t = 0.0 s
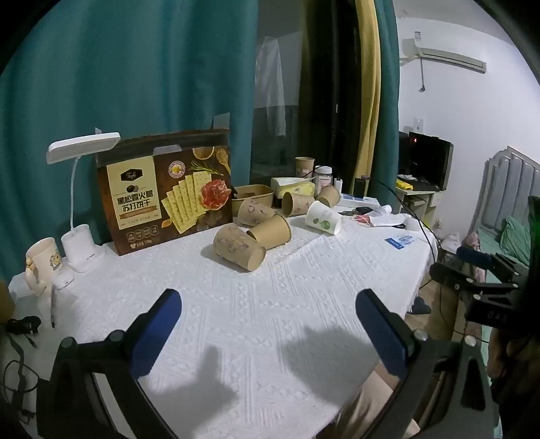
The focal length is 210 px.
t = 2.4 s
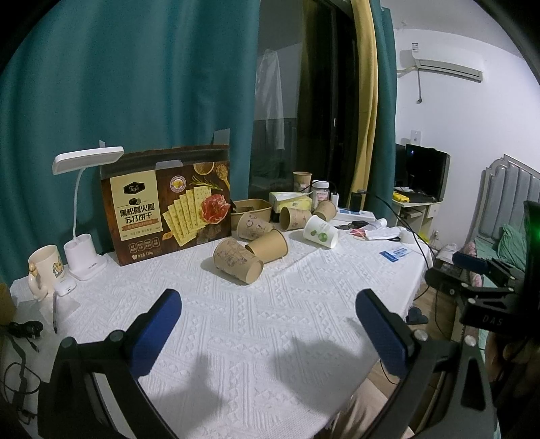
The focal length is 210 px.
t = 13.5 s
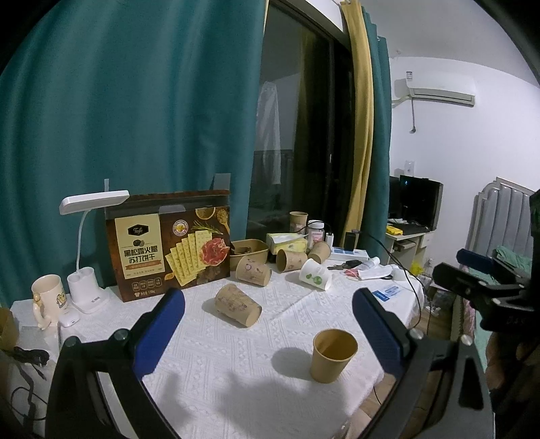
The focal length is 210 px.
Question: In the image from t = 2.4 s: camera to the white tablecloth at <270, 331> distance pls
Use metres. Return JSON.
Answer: {"estimate_m": 0.296}

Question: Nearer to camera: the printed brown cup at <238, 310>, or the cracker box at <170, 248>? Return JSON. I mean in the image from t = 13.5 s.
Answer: {"estimate": "printed brown cup"}

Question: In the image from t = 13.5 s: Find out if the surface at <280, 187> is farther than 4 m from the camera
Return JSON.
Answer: {"estimate": false}

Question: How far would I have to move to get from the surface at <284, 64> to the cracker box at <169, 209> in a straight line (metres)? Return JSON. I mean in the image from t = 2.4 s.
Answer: {"estimate_m": 1.472}

